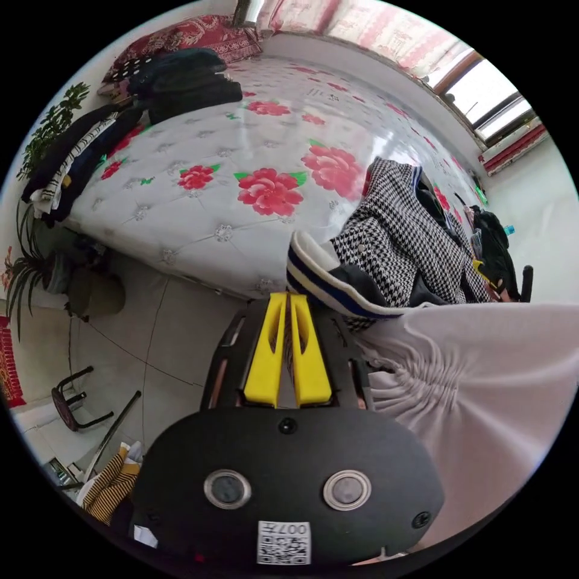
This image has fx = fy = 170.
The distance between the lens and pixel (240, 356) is 7 centimeters.
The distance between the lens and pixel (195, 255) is 26 centimeters.
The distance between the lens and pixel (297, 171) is 34 centimeters.
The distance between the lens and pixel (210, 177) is 28 centimeters.
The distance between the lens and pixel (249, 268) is 28 centimeters.
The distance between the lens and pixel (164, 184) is 26 centimeters.
